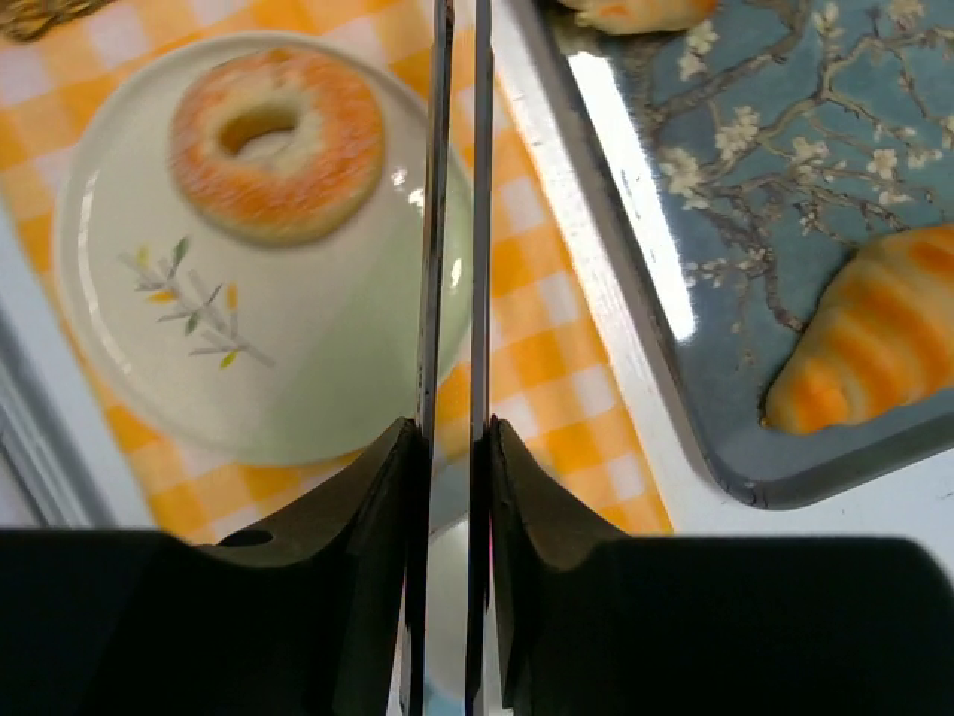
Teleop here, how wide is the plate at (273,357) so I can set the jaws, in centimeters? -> It's about 18.3 cm across.
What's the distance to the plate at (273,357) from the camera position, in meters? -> Somewhere near 0.299 m.
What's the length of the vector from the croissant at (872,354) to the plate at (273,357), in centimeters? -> Somewhere around 29.2 cm.
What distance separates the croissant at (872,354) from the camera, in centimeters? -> It's roughly 27.3 cm from the lens.
